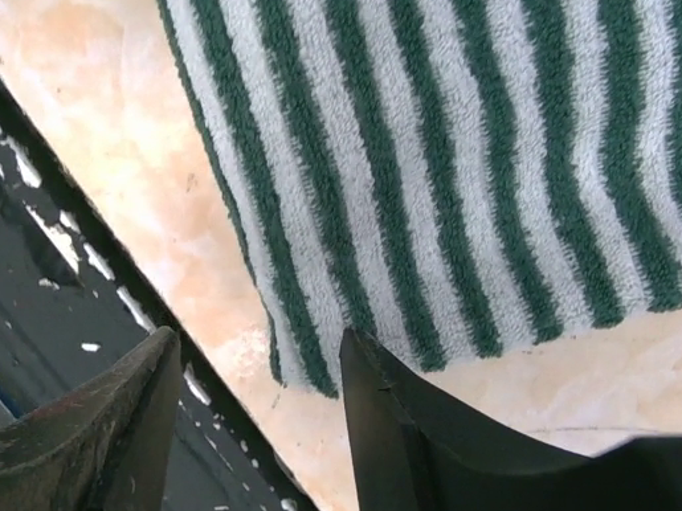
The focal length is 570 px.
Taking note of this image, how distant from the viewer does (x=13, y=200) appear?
0.570ft

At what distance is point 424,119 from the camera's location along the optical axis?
155 millimetres

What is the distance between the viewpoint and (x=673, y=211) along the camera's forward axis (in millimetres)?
165

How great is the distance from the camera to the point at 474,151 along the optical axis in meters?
0.158

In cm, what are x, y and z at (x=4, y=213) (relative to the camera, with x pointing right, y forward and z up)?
(-10.9, 17.4, 1.4)

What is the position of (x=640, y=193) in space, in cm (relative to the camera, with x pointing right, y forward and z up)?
(8.0, 16.4, 1.7)

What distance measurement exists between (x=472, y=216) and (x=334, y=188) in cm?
3.9

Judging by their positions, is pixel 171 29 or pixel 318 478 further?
pixel 318 478

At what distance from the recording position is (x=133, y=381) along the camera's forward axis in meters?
0.099

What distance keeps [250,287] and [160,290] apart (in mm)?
30

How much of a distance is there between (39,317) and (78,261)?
0.026 metres

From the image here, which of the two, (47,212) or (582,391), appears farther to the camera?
(582,391)

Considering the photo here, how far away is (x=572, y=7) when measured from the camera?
5.73 inches

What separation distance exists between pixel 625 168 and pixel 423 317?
68 mm

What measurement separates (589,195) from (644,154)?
0.65 inches

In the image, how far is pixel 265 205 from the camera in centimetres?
16.0

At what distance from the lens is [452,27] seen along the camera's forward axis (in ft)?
0.480

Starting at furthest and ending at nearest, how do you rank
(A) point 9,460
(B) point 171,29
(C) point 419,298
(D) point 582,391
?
(D) point 582,391 > (C) point 419,298 > (B) point 171,29 > (A) point 9,460

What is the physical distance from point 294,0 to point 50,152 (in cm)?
9.1

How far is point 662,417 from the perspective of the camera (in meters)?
0.205

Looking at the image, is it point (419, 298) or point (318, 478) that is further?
point (318, 478)

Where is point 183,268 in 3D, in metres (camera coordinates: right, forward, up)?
(-0.052, 0.183, -0.004)

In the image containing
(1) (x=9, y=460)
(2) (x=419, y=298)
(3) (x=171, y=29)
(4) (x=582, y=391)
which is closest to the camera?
(1) (x=9, y=460)
